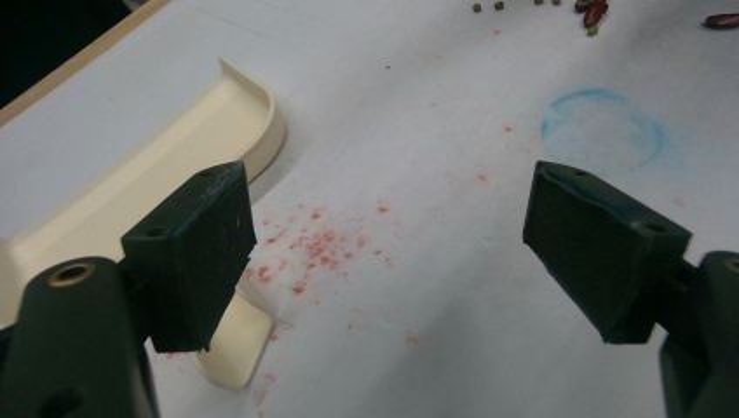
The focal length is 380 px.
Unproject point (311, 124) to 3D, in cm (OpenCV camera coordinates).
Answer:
(-3.3, -4.8, 21.5)

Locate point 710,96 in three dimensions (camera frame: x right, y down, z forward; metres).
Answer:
(0.140, -0.047, 0.155)

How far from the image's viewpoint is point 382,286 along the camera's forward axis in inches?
6.01

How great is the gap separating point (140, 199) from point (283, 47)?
13.8 cm

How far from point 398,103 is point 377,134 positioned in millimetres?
23

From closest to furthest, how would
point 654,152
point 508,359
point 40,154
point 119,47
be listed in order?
point 508,359, point 654,152, point 40,154, point 119,47

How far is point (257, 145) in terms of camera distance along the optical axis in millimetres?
190

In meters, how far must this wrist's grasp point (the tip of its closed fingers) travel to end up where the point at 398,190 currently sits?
0.068

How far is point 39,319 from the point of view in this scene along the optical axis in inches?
2.32

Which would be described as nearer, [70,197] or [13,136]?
[70,197]

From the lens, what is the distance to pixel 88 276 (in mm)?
68

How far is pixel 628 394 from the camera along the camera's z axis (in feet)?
0.371

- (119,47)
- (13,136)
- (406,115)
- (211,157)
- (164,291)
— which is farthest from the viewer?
(119,47)

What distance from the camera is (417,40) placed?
0.743 ft

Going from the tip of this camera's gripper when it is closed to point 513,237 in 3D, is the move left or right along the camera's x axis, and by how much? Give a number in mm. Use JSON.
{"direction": "right", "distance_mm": 51}

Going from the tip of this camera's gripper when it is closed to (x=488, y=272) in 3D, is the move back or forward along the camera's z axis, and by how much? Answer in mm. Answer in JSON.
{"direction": "forward", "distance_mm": 36}

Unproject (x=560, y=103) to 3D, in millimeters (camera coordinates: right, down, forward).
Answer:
(88, -49, 174)

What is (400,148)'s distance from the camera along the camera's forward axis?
0.614 ft

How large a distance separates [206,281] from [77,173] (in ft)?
0.796

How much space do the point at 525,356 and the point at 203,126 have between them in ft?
0.723

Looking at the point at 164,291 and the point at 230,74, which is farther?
the point at 230,74

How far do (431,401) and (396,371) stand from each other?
0.60 inches

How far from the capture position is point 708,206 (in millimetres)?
134

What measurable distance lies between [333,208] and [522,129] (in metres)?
0.094

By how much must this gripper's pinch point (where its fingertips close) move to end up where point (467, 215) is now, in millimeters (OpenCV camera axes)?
(36, 7, 51)

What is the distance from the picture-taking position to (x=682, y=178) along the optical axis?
141mm

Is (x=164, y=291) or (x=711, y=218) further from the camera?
(x=711, y=218)
